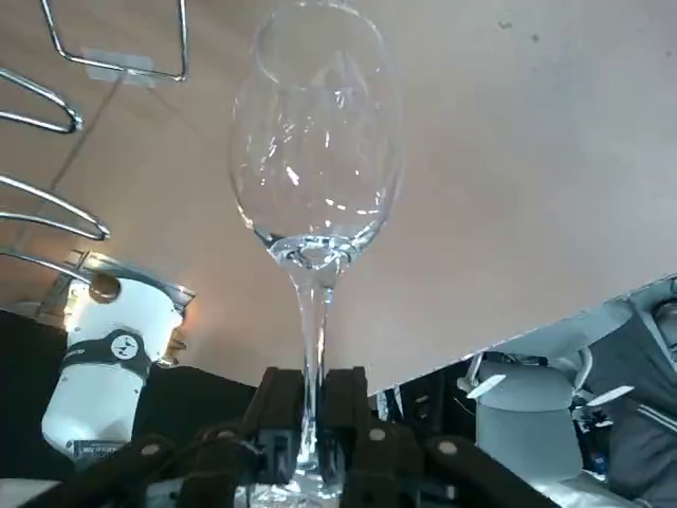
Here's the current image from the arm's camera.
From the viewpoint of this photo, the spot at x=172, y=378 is 90 cm away.
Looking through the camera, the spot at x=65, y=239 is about 60 cm away.
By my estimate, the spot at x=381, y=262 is 66 cm from the camera.
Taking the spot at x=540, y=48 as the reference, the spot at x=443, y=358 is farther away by 54 cm.
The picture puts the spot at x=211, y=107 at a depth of 44 cm.
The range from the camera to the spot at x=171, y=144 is 47 cm.
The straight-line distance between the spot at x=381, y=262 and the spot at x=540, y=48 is 36 cm.
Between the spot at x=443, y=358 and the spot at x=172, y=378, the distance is 61 cm.
